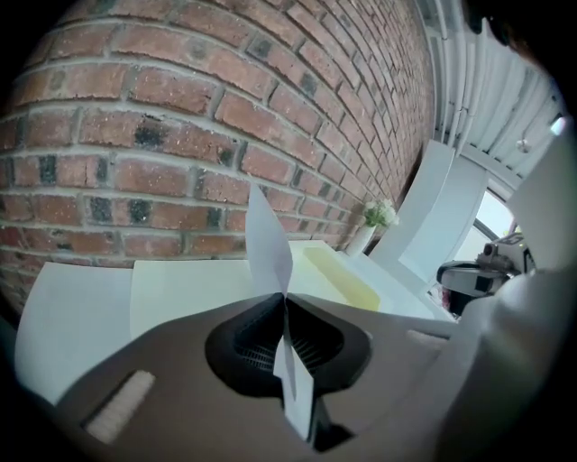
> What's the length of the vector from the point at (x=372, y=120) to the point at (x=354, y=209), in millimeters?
around 354 mm
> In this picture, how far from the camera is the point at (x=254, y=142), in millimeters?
around 193 mm
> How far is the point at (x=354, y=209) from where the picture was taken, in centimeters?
around 55.9 cm
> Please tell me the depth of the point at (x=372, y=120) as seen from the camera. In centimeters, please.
around 31.3 cm
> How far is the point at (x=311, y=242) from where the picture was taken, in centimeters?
around 45.3 cm
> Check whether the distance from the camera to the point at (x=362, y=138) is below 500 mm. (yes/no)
yes
